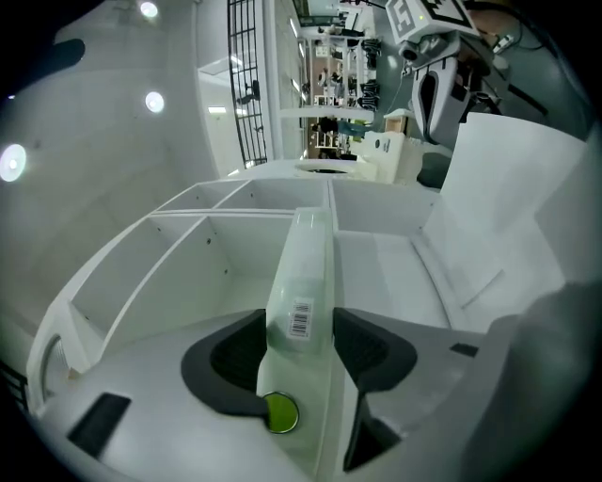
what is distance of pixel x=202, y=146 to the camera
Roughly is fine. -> Close to 349 cm.
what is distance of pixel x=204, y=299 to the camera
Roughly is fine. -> Close to 31 cm.
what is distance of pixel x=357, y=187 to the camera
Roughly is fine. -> Close to 52 cm.
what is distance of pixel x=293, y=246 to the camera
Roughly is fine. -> Close to 14 cm.
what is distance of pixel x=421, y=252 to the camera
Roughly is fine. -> Close to 52 cm.
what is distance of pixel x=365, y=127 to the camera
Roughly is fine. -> Close to 290 cm.
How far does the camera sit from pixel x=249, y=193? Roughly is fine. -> It's 53 cm away.
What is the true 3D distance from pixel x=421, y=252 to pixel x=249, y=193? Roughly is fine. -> I get 77 cm.
